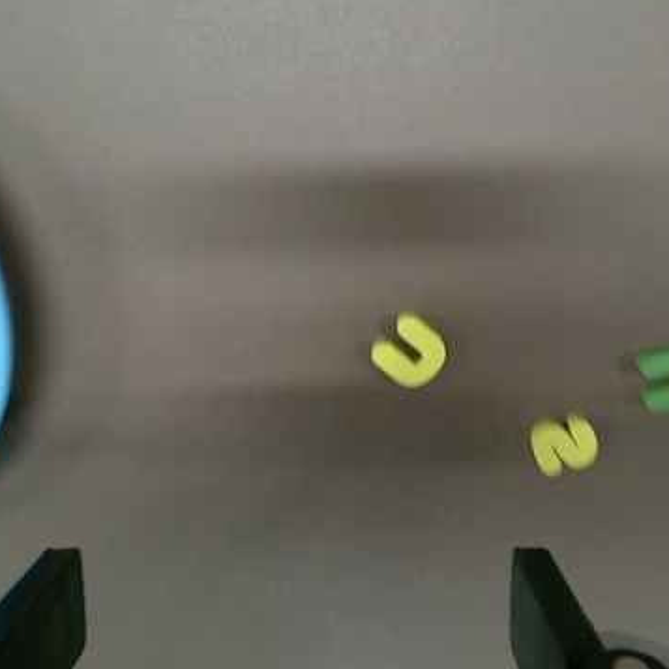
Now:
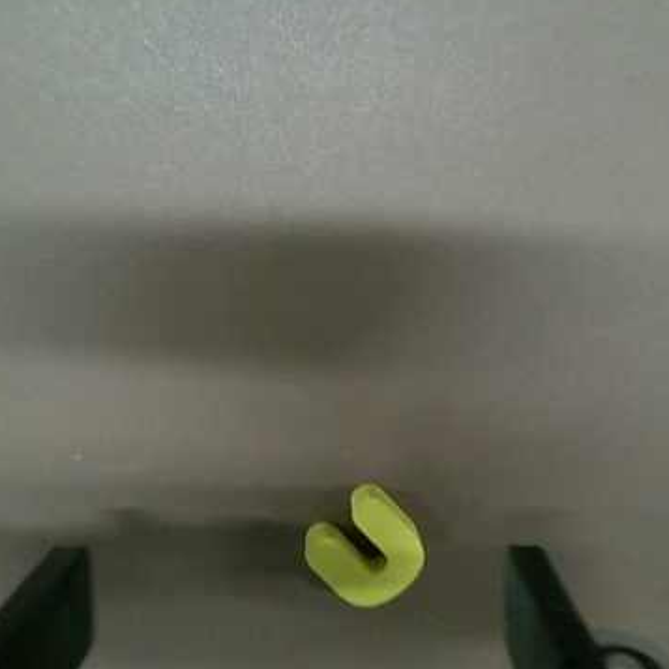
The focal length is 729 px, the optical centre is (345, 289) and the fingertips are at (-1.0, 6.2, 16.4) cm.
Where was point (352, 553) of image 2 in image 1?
[400, 353]
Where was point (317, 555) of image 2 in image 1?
[379, 356]
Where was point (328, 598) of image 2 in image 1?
[390, 385]
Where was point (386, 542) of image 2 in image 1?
[421, 345]
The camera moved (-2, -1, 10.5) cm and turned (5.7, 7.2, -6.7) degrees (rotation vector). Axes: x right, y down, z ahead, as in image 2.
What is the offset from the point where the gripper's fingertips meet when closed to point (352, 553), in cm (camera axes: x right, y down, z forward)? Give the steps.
Same point in image 1: (400, 353)
Lens distortion: small
Without the rotation = (400, 353) rotated by (-5.7, -7.2, 6.7) degrees = (296, 428)
Disparity in y = 428 - 553 = -125 px
Pixels from centre = 428 - 289 = 139 px
Depth = (focal length * move down - pixels from centre * move ahead) / disparity = (729 * (-1) - 139 * 10.5) / (-125) = (-729 - 1459.5) / (-125) = -2188.5 / (-125) = 17.5 cm
Right of the camera = (x - centre x) * depth / focal length = (352 - 345) * 17.5 / 729 = 0.2 cm
Down from the camera = (y - centre y) * depth / focal length = (553 - 289) * 17.5 / 729 = 6.3 cm
Offset = (right, down, depth) - fingertips = (0.2, 6.3, 17.5) - (-1.0, 6.2, 16.4) = (1.2, 0.1, 1.1) cm
Between the fingers? maybe
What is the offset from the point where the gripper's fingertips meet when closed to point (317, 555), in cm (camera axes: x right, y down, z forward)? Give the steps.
Same point in image 1: (379, 356)
Lens distortion: small
Without the rotation = (379, 356) rotated by (-5.7, -7.2, 6.7) degrees = (275, 428)
Disparity in y = 428 - 555 = -127 px
Pixels from centre = 428 - 289 = 139 px
Depth = (focal length * move down - pixels from centre * move ahead) / disparity = (729 * (-1) - 139 * 10.5) / (-127) = (-729 - 1459.5) / (-127) = -2188.5 / (-127) = 17.2 cm
Right of the camera = (x - centre x) * depth / focal length = (317 - 345) * 17.2 / 729 = -0.7 cm
Down from the camera = (y - centre y) * depth / focal length = (555 - 289) * 17.2 / 729 = 6.3 cm
Offset = (right, down, depth) - fingertips = (-0.7, 6.3, 17.2) - (-1.0, 6.2, 16.4) = (0.3, 0.1, 0.8) cm
Between the fingers? maybe
